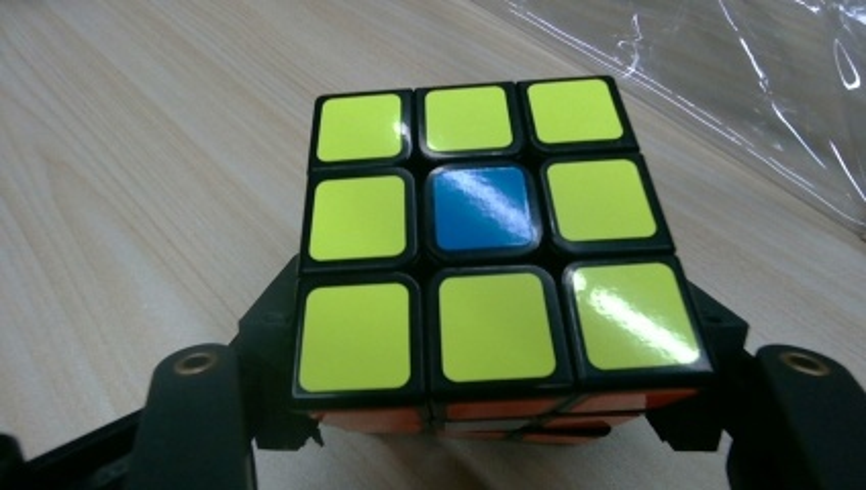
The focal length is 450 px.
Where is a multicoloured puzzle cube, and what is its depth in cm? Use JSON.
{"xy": [497, 325], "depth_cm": 5.2}
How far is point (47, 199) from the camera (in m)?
0.145
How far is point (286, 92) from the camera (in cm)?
16.4
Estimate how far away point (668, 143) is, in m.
0.145
